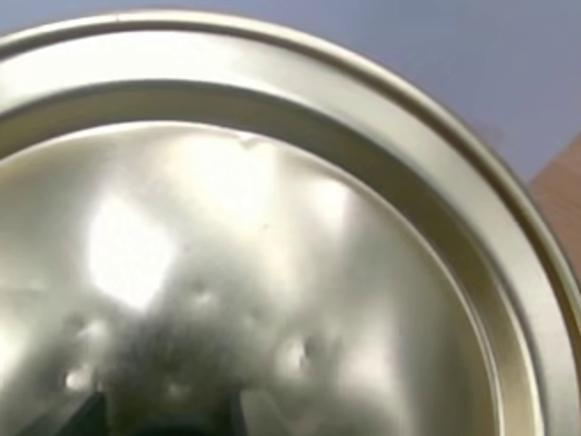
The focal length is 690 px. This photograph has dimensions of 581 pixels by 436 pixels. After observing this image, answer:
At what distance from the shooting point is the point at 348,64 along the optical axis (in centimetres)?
14.6

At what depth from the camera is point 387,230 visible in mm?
152

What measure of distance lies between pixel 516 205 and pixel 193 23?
0.077 meters

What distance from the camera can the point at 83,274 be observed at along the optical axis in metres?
0.143

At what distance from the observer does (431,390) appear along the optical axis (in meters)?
0.151

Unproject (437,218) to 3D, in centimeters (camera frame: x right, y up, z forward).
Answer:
(3.1, 0.0, 15.1)

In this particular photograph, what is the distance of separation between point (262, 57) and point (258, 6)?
14.9 centimetres

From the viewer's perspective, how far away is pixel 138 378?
0.143m

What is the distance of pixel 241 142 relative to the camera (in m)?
0.148

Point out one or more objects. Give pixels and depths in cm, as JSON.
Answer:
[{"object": "lid", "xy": [158, 306], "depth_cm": 14.5}]

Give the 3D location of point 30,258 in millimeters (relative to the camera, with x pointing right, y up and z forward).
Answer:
(-55, -9, 142)

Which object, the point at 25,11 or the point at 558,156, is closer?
the point at 25,11

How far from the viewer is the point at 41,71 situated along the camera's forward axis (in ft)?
0.451

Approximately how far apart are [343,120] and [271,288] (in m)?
0.039

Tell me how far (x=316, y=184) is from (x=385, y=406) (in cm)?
5.1

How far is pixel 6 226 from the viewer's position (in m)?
0.141

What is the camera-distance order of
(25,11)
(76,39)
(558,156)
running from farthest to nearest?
1. (558,156)
2. (25,11)
3. (76,39)

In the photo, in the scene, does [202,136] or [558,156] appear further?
[558,156]
